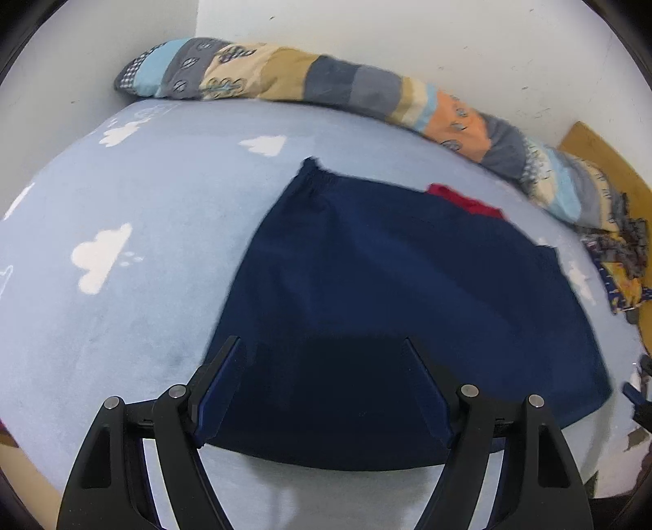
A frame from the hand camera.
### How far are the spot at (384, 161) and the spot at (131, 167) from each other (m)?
Around 0.436 metres.

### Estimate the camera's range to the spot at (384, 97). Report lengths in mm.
I'd estimate 466 millimetres.

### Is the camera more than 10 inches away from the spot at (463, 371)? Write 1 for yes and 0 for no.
0

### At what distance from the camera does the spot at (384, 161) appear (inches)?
It's about 15.7 inches away.

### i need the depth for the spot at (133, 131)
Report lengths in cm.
36.7 centimetres.

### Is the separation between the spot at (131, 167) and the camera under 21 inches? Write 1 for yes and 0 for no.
1

